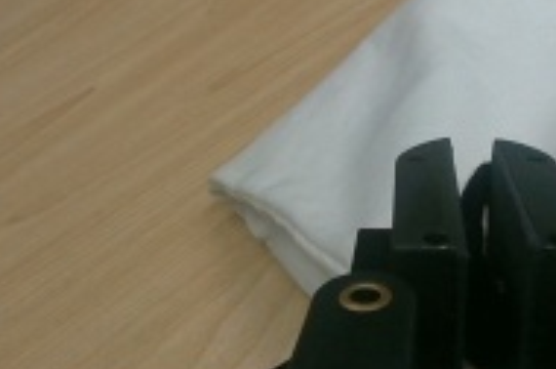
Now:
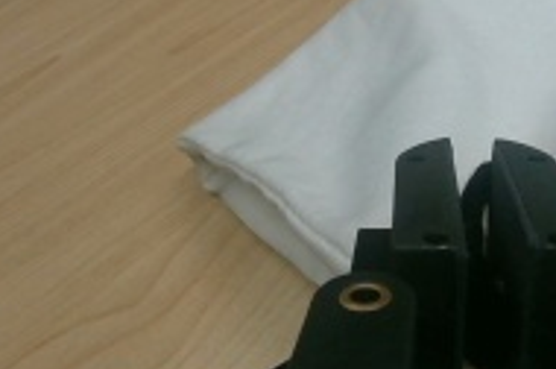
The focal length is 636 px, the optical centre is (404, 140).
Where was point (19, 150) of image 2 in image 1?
[54, 191]
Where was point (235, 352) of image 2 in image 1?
out of view
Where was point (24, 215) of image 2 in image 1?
[62, 266]
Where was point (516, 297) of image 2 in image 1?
on the gripper
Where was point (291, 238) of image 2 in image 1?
hidden
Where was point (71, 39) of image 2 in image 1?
[106, 68]
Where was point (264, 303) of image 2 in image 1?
out of view
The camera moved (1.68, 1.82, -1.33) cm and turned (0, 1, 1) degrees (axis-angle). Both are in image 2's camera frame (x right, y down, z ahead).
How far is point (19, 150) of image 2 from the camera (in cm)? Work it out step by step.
In image 1: (54, 191)
Lens distortion: small
With the camera's turn undone = (54, 191) rotated by (0, -1, -1) degrees = (40, 198)
Disparity in y = 198 - 150 = 48 px
Pixels from centre = 198 - 140 = 58 px
Depth = (focal length * move down - pixels from centre * move ahead) / disparity = (636 * 1.82 - 58 * (-1.33)) / 48 = (1157.52 - (-77.14)) / 48 = 1234.66 / 48 = 25.7 cm
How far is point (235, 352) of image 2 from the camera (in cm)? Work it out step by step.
In image 1: out of view, so can't triangulate
Depth by eye: about 17.2 cm
